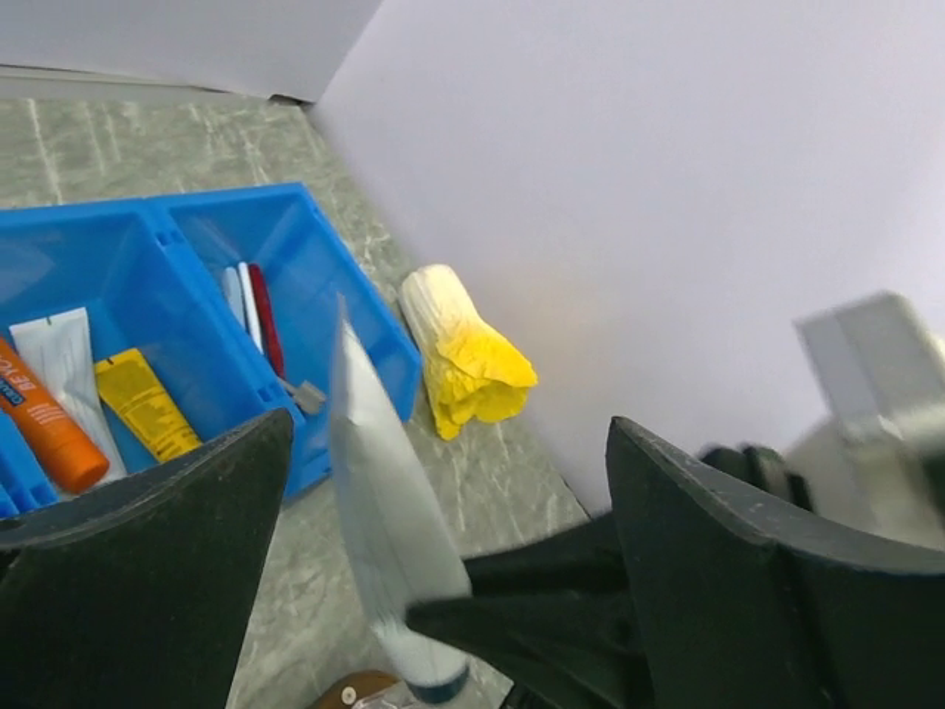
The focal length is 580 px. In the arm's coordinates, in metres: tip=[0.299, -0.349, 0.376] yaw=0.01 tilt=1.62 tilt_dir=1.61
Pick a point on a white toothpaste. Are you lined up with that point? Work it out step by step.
White toothpaste: pixel (405, 560)
Where the gripper would land if it went straight down: (380, 476)
Error right in the image ≈ 0.025 m
Error up in the image ≈ -0.010 m
Image right, in the arm's axes = (cos(yaw), sin(yaw)) = (cos(0.01), sin(0.01)) = (1.000, 0.010)
Image up, in the arm's axes = (-sin(yaw), cos(yaw)) = (-0.010, 1.000)
Move = error right × image right + error up × image up = 0.025 × (1.000, 0.010) + (-0.010) × (-0.010, 1.000) = (0.025, -0.010) m
New position = tip + move = (0.299, -0.349) + (0.025, -0.010) = (0.324, -0.359) m
Distance to move = √(0.025² + (-0.010)²) = 0.027 m
Lined up (within 0.02 m)? 0.027 ≥ 0.02, so no
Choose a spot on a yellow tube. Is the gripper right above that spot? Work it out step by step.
Yellow tube: pixel (129, 387)
Where the gripper would land if it went straight down: (380, 476)
Error right in the image ≈ -0.062 m
Error up in the image ≈ 0.190 m
Image right, in the arm's axes = (cos(yaw), sin(yaw)) = (cos(0.01), sin(0.01)) = (1.000, 0.010)
Image up, in the arm's axes = (-sin(yaw), cos(yaw)) = (-0.010, 1.000)
Move = error right × image right + error up × image up = -0.062 × (1.000, 0.010) + 0.190 × (-0.010, 1.000) = (-0.064, 0.189) m
New position = tip + move = (0.299, -0.349) + (-0.064, 0.189) = (0.235, -0.160) m
Distance to move = √((-0.064)² + 0.189²) = 0.200 m
Lined up (within 0.02 m)? 0.200 ≥ 0.02, so no
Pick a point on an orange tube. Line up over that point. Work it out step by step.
Orange tube: pixel (67, 454)
Where the gripper would land if it went straight down: (380, 476)
Error right in the image ≈ -0.077 m
Error up in the image ≈ 0.106 m
Image right, in the arm's axes = (cos(yaw), sin(yaw)) = (cos(0.01), sin(0.01)) = (1.000, 0.010)
Image up, in the arm's axes = (-sin(yaw), cos(yaw)) = (-0.010, 1.000)
Move = error right × image right + error up × image up = -0.077 × (1.000, 0.010) + 0.106 × (-0.010, 1.000) = (-0.078, 0.105) m
New position = tip + move = (0.299, -0.349) + (-0.078, 0.105) = (0.221, -0.244) m
Distance to move = √((-0.078)² + 0.105²) = 0.131 m
Lined up before moving (within 0.02 m)? 0.131 ≥ 0.02, so no
